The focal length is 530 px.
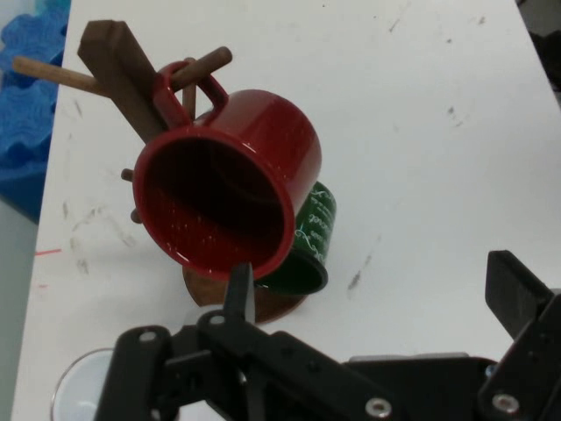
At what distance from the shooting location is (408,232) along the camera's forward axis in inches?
20.79

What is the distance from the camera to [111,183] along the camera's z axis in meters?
0.619

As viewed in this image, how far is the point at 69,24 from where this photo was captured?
0.764 meters

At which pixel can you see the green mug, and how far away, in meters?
(316, 241), 0.422 meters

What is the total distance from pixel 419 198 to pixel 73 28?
546 millimetres

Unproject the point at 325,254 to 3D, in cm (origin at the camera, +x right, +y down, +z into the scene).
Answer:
(3.7, 3.7, 43.7)

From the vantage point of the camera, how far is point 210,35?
71.0 centimetres

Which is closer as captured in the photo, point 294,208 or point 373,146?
point 294,208

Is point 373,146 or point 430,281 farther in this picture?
point 373,146

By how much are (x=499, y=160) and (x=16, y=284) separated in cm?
61.5

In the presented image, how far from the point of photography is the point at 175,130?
0.281 metres

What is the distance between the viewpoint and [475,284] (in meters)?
0.492

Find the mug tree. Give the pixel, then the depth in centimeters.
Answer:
[113,67], 27.2 centimeters

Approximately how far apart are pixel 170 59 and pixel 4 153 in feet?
0.814

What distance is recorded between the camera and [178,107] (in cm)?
28.2

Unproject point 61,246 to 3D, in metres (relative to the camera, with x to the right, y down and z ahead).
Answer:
(-0.242, 0.041, 0.589)

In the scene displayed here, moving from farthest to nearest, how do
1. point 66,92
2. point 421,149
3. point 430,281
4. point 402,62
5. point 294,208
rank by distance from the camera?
point 66,92, point 402,62, point 421,149, point 430,281, point 294,208

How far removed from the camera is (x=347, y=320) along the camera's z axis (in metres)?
0.497

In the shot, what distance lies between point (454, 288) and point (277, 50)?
37.0 cm
